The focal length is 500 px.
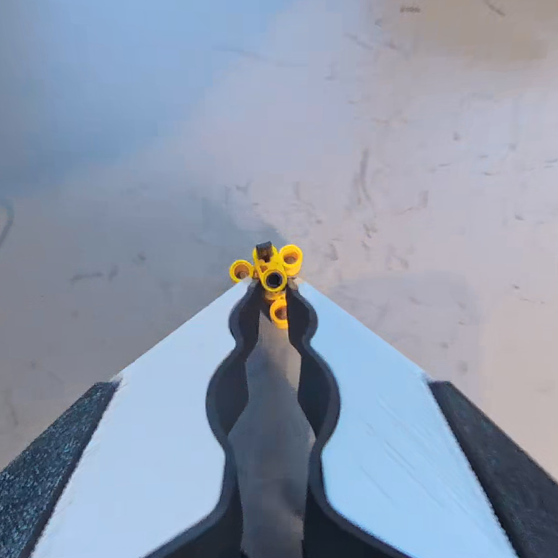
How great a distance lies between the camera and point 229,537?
0.068m

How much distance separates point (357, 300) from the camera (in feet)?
0.532

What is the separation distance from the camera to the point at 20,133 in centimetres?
18.0

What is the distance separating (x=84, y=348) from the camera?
157mm

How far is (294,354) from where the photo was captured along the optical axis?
0.157m
